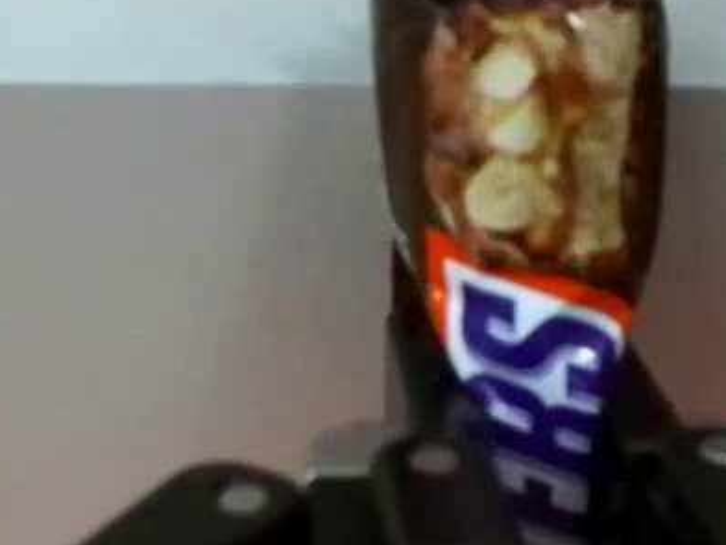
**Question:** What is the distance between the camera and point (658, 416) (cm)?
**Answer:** 14.1 centimetres

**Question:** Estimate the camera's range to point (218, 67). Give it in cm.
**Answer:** 15.6 centimetres

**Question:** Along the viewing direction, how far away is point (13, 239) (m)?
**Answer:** 0.169 metres

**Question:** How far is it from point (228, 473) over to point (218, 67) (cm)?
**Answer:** 5.4 centimetres

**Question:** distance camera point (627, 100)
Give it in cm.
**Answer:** 14.4 centimetres

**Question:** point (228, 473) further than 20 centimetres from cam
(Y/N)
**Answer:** N

